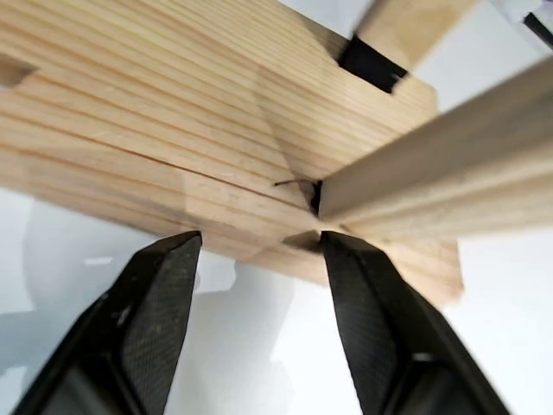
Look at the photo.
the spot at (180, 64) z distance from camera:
0.115 m
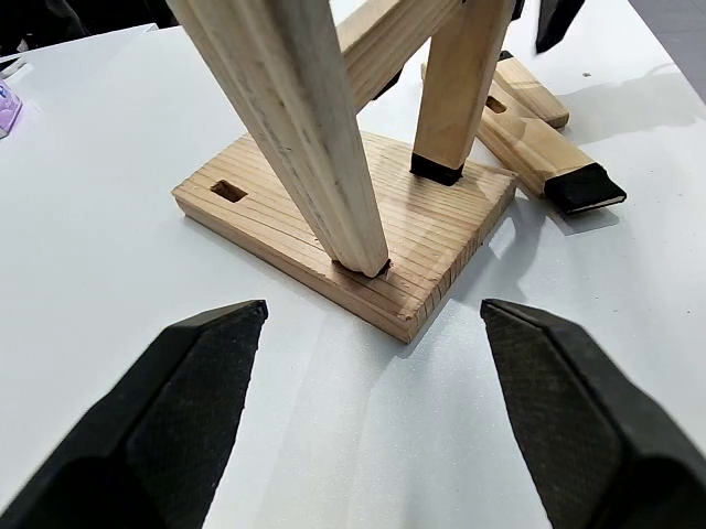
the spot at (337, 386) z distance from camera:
0.190 m
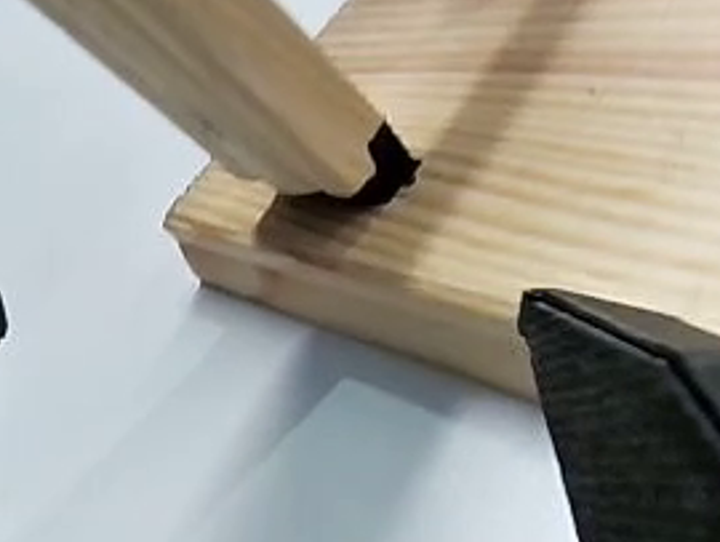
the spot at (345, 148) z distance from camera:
0.155 m
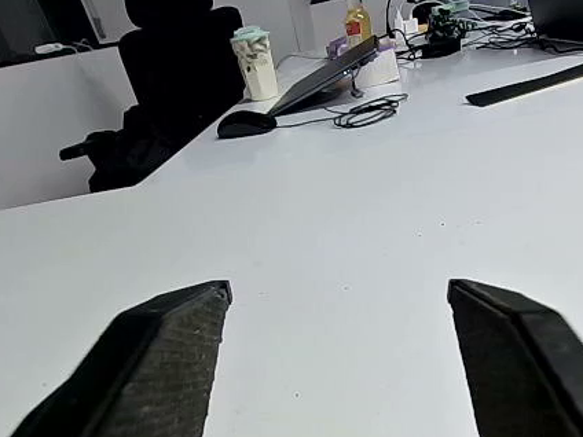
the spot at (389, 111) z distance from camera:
0.654 m
